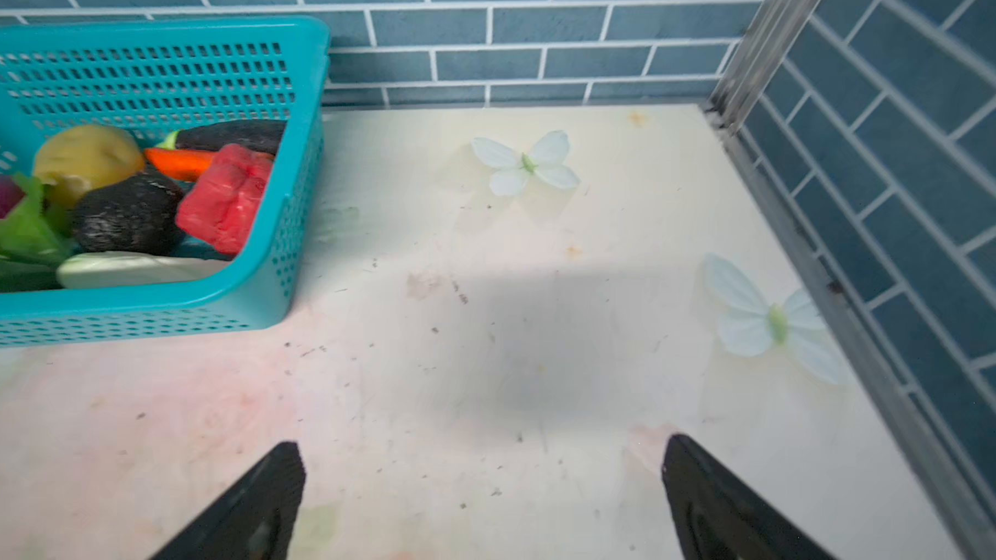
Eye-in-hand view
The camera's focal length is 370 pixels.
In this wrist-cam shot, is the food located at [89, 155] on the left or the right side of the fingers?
Pretty sure it's left.
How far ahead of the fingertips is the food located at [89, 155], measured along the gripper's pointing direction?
9.6 in or so.
